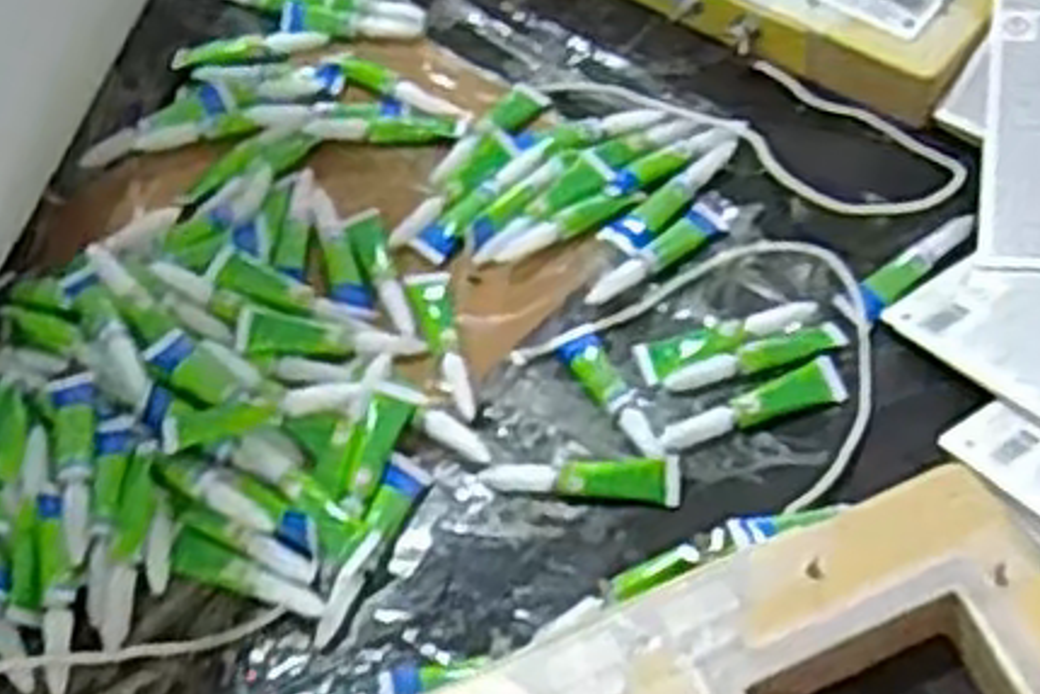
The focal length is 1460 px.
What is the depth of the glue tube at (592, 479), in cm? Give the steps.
Edge pixels: (478, 479), (682, 479)
Physical size ≈ 8.5 cm
Size in pixels = 682 - 478 = 204 px
Distance = focal length * physical size / size in pixels = 1460 * 8.5 / 204 = 60.8 cm
